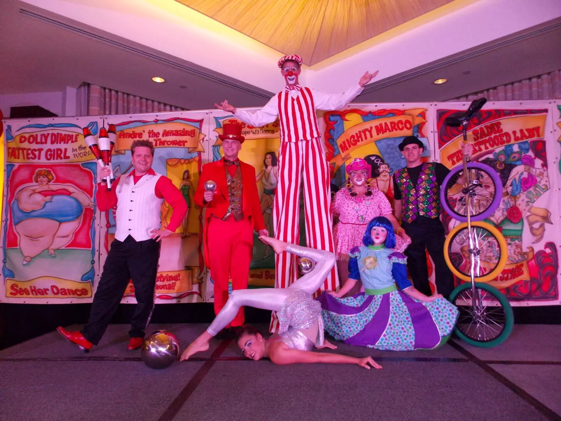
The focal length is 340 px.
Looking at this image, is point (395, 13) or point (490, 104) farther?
point (395, 13)

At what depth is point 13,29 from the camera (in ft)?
14.2

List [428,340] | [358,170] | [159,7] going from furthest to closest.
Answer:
1. [159,7]
2. [358,170]
3. [428,340]

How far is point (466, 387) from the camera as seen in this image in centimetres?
215

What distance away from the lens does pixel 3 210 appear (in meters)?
4.18

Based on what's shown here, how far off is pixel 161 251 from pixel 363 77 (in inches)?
117

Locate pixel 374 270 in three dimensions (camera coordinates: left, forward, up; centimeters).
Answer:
(-85, 307, -54)

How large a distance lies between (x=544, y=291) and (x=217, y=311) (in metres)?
3.54

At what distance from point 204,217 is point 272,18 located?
3.17 meters

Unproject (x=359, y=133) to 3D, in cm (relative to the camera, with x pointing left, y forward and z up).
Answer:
(-96, 412, 93)

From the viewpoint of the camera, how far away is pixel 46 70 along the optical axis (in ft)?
17.7

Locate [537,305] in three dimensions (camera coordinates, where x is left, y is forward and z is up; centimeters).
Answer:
(-281, 371, -104)

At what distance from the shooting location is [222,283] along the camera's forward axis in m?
3.31

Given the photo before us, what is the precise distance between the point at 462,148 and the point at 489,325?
1.77 m

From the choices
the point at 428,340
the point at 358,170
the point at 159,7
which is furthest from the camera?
the point at 159,7

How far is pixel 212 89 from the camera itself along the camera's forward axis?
603 centimetres

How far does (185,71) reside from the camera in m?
5.30

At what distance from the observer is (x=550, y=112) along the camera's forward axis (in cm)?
392

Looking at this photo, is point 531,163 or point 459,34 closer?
point 531,163

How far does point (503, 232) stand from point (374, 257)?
6.01 ft

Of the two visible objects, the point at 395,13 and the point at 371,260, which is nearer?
the point at 371,260

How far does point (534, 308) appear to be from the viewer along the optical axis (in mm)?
3801

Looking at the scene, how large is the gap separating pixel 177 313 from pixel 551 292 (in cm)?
425
